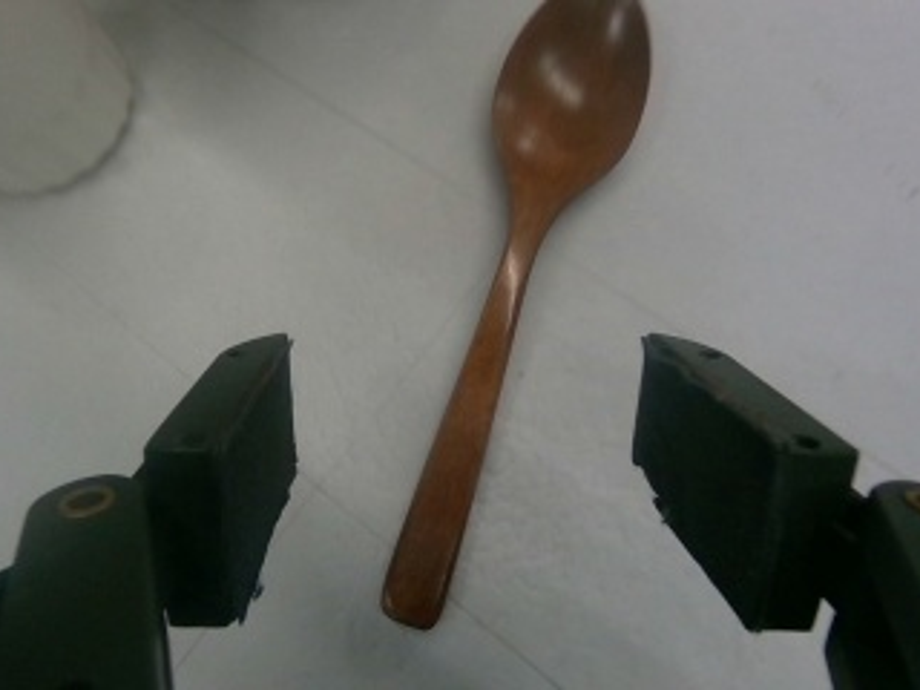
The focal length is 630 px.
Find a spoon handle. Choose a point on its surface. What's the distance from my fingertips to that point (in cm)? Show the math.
Where the fingertips would meet: at (459, 380), depth ≈ 11.2 cm
Spoon handle: at (418, 576), depth ≈ 15.7 cm
Forward = object depth - fingertip depth = 15.7 - 11.2 = 4.5 cm
Right of the fingertips ≈ -0.7 cm
Down from the fingertips ≈ 5.2 cm
Straight-line distance = sqrt(forward^2 + right^2 + down^2) = sqrt(4.5^2 + (-0.7)^2 + 5.2^2) = 6.9 cm
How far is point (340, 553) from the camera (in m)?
0.167
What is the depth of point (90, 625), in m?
0.051
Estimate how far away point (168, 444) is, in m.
0.069
